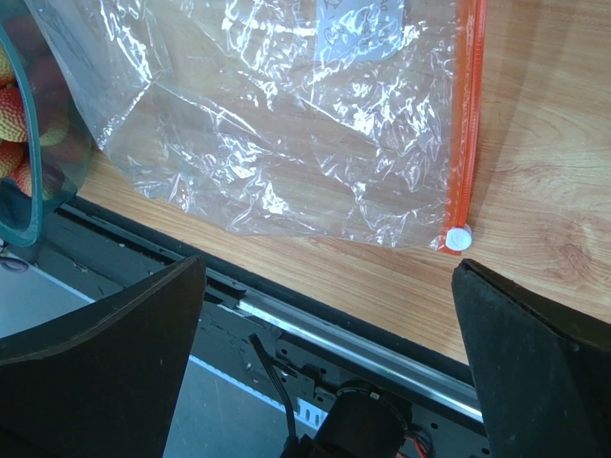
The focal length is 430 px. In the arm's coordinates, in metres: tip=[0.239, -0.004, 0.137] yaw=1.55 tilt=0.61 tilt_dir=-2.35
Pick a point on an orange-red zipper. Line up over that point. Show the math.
Orange-red zipper: at (472, 2)
Spot straight below the gripper: (426, 156)
Offset right in the picture ≈ 0.016 m
Offset up in the picture ≈ 0.082 m
Picture right, in the arm's axes = (cos(yaw), sin(yaw)) = (cos(1.55), sin(1.55)) = (0.021, 1.000)
Picture up, in the arm's axes = (-sin(yaw), cos(yaw)) = (-1.000, 0.021)
Move = offset right × picture right + offset up × picture up = 0.016 × (0.021, 1.000) + 0.082 × (-1.000, 0.021) = (-0.082, 0.018) m
Goal = tip + move = (0.239, -0.004) + (-0.082, 0.018) = (0.157, 0.014) m
Length of the move = √((-0.082)² + 0.018²) = 0.084 m
Lined up to begin with (within 0.02 m)? 0.084 ≥ 0.02, so no
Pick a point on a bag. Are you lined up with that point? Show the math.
Bag: at (275, 98)
Spot straight below the gripper: (426, 156)
Offset right in the picture ≈ -0.105 m
Offset up in the picture ≈ 0.025 m
Picture right, in the arm's axes = (cos(yaw), sin(yaw)) = (cos(1.55), sin(1.55)) = (0.021, 1.000)
Picture up, in the arm's axes = (-sin(yaw), cos(yaw)) = (-1.000, 0.021)
Move = offset right × picture right + offset up × picture up = -0.105 × (0.021, 1.000) + 0.025 × (-1.000, 0.021) = (-0.027, -0.104) m
Goal = tip + move = (0.239, -0.004) + (-0.027, -0.104) = (0.212, -0.108) m
Length of the move = √((-0.027)² + (-0.104)²) = 0.107 m
Lined up (within 0.02 m)? 0.107 ≥ 0.02, so no
